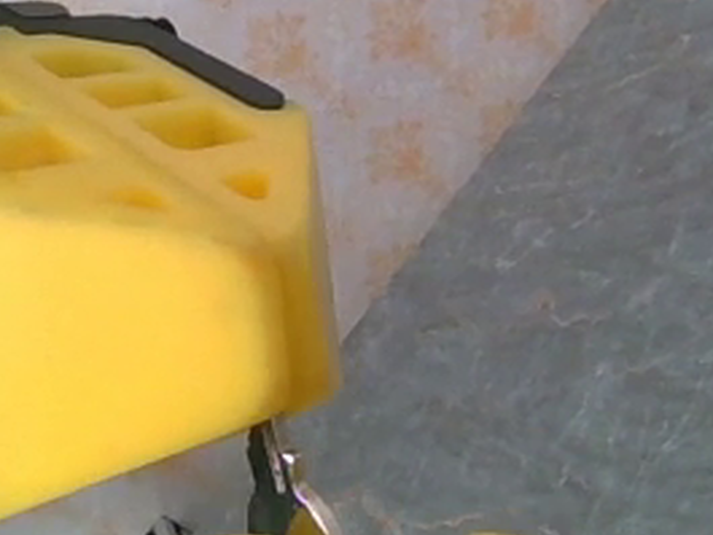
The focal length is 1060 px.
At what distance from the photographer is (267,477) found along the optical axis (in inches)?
3.71

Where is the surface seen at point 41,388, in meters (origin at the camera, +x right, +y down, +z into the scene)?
(-0.026, 0.010, 0.087)

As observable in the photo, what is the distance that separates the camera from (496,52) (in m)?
0.805

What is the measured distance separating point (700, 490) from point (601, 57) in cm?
36.7

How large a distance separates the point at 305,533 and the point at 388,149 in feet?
2.325

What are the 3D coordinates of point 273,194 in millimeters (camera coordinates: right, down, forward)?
(-7, -7, 94)

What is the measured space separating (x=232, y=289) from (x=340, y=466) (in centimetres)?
59.0

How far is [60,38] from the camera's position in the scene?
12.8cm

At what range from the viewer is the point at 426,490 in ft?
1.899

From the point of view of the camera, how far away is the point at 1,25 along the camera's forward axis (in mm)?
129

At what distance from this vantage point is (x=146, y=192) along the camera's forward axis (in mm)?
91

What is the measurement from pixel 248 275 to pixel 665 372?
44.1 centimetres

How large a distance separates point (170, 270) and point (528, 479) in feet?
1.513

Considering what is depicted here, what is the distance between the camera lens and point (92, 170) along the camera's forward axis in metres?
0.093

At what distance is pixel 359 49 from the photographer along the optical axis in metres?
0.767

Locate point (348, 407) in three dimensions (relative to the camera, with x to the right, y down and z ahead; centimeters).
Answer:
(-0.5, 9.0, 69.6)

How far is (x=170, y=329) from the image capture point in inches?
3.35
